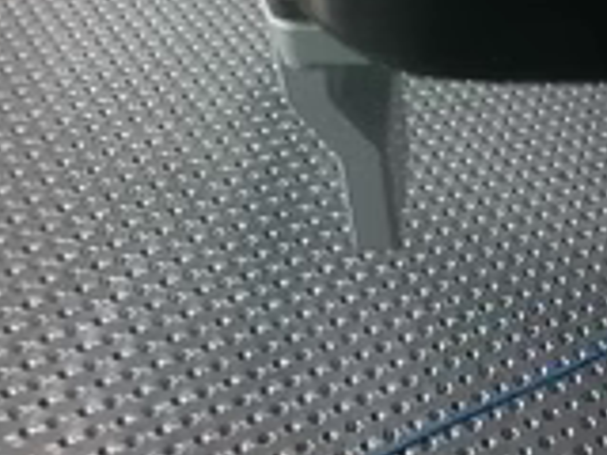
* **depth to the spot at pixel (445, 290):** 27.1 inches
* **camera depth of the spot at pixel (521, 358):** 25.5 inches
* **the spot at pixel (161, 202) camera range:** 29.1 inches
